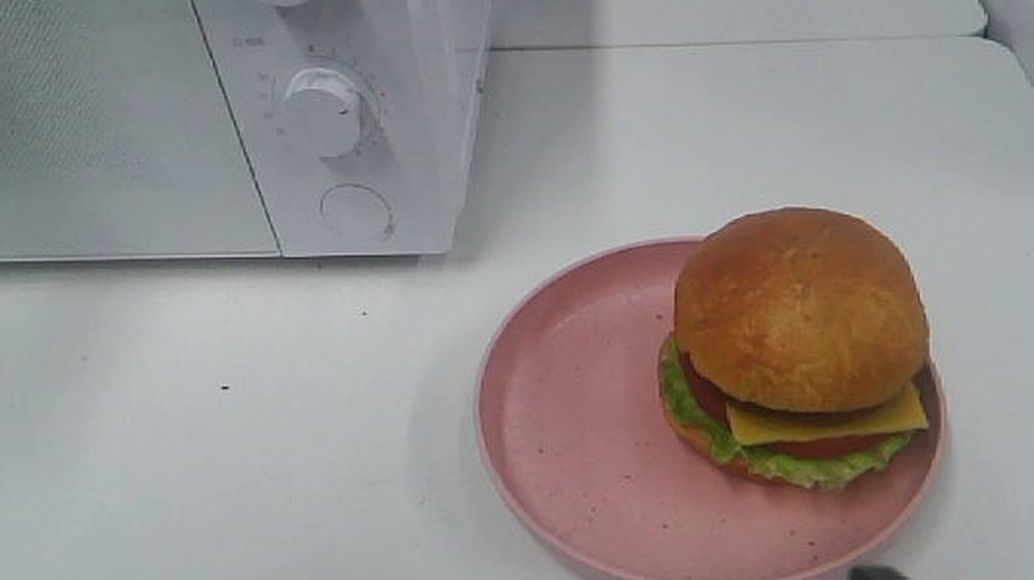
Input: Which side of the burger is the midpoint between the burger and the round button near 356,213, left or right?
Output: left
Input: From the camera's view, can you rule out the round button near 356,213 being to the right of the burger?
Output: yes
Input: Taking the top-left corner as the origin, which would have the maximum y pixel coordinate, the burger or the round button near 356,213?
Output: the burger
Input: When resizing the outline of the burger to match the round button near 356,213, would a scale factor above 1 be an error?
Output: yes
